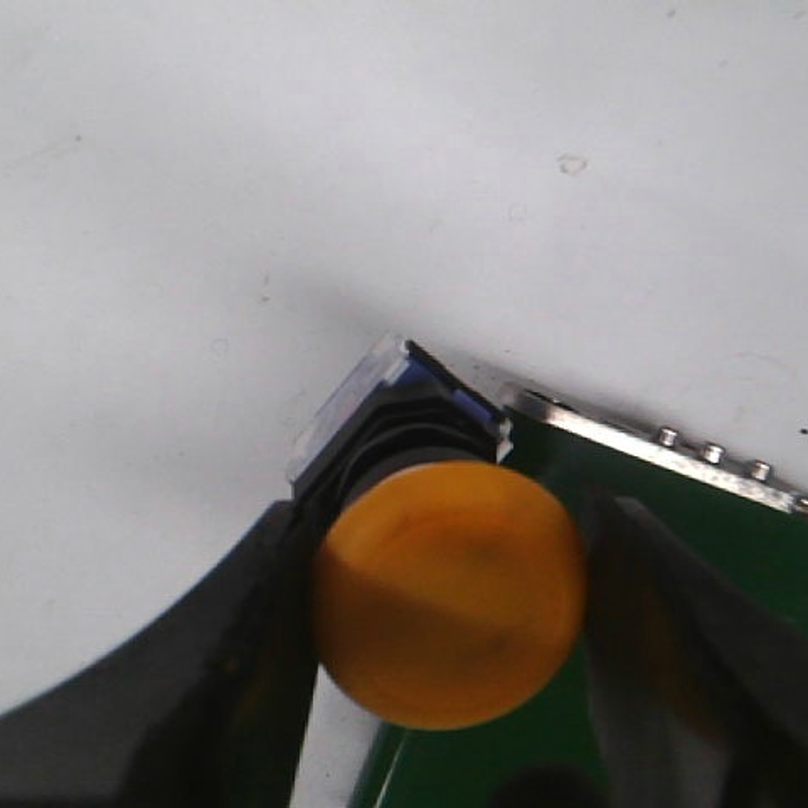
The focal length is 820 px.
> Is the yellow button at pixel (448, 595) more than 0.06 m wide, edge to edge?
No
